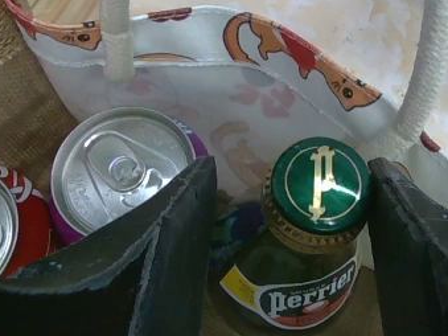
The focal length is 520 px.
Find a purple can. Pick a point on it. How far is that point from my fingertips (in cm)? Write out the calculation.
Where the fingertips would meet: at (291, 171), depth ≈ 14.9 cm
Purple can: at (124, 154), depth ≈ 19.8 cm
Ahead = object depth - fingertip depth = 19.8 - 14.9 = 4.9 cm
Right of the fingertips ≈ -6.4 cm
Down from the fingertips ≈ 0.0 cm
Straight-line distance = √(ahead² + right² + down²) = √(4.9² + (-6.4)² + 0.0²) = 8.1 cm
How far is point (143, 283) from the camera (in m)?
0.08
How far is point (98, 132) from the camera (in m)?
0.20
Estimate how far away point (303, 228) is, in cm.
12.8
